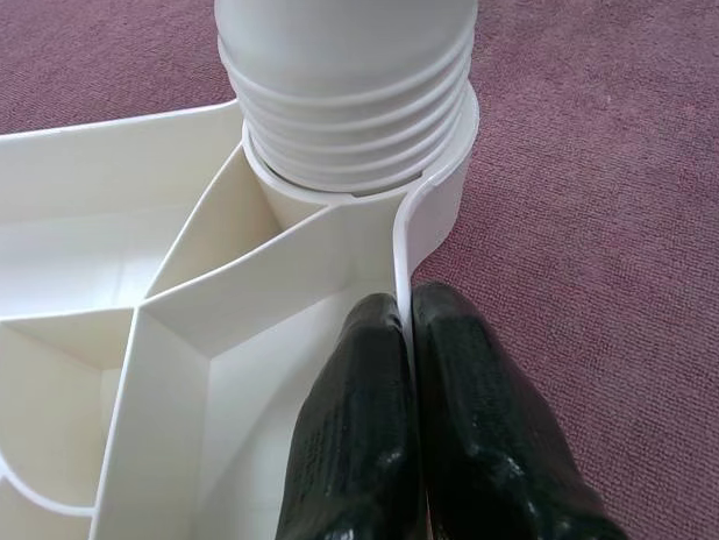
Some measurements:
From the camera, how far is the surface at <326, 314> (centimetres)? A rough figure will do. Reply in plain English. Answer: The range from the camera to the surface at <326, 314> is 15 centimetres.
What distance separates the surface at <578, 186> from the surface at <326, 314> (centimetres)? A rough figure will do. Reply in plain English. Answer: The surface at <578, 186> and the surface at <326, 314> are 9 centimetres apart.
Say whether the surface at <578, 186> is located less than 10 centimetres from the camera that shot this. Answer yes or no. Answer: no
